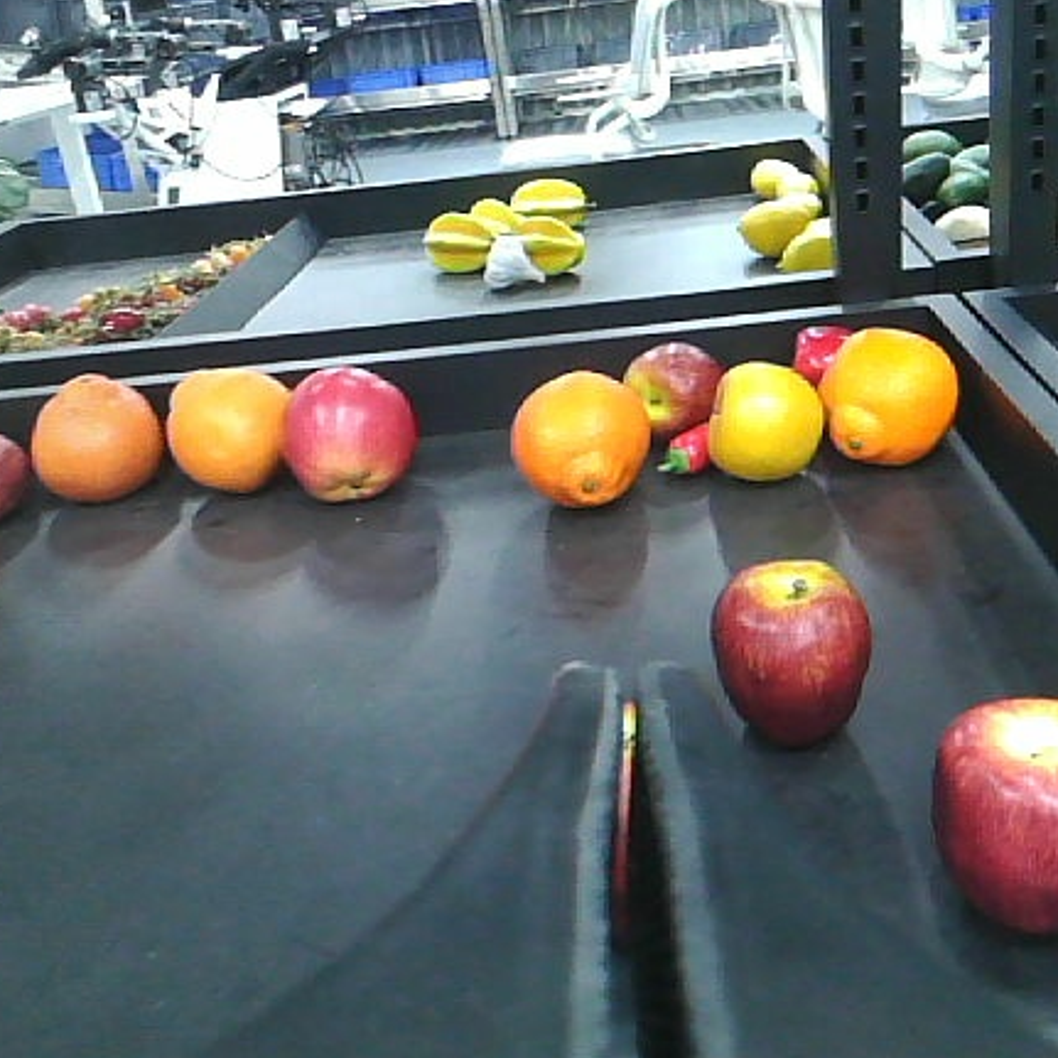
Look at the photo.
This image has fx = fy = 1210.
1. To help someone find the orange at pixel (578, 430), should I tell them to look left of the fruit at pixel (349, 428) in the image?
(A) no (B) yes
A
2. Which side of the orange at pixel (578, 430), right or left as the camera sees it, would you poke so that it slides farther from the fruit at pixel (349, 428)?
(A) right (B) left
B
